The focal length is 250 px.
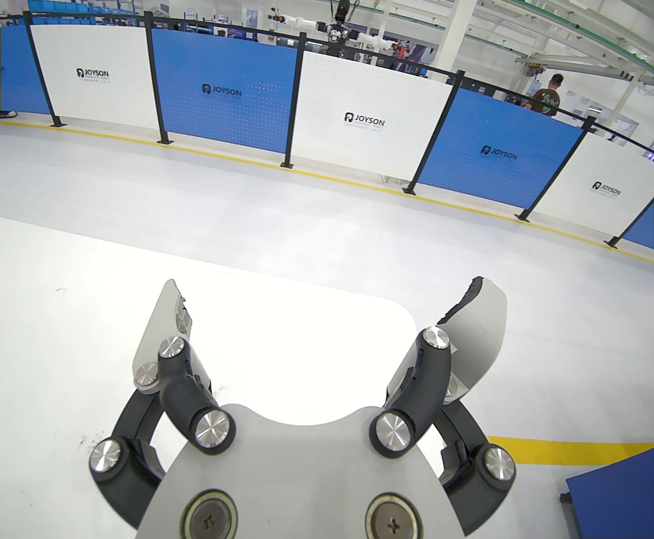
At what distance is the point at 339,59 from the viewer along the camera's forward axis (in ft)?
6.961

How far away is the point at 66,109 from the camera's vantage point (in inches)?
96.82

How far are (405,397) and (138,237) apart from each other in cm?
183.5

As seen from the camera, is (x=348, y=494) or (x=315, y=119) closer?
(x=348, y=494)

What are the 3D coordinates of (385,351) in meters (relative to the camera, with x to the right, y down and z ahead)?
(0.114, 0.137, 0.395)

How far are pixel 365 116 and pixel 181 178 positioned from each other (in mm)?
1813

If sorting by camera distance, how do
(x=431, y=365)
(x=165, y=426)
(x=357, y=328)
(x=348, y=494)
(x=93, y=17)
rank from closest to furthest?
(x=348, y=494)
(x=431, y=365)
(x=165, y=426)
(x=357, y=328)
(x=93, y=17)

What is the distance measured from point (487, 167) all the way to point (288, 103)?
2190 mm

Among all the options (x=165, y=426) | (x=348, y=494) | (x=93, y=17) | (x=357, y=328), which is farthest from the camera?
(x=93, y=17)

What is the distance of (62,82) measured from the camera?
2277 mm

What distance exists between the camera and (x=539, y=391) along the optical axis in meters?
1.201

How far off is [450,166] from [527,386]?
2217 millimetres

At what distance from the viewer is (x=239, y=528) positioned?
4.6cm

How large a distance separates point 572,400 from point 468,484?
187.3cm

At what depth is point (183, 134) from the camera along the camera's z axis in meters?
2.618

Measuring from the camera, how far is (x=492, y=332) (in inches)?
3.06

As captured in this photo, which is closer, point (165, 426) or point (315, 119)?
point (165, 426)

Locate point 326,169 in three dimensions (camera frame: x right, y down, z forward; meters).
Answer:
(0.132, -1.051, 2.655)

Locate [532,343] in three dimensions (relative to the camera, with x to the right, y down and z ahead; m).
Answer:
(1.340, 0.465, 1.423)

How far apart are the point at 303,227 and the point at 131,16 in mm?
2567

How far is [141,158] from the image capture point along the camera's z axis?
2.207m

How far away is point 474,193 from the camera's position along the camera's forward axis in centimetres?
270.3

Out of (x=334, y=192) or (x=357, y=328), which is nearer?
(x=357, y=328)
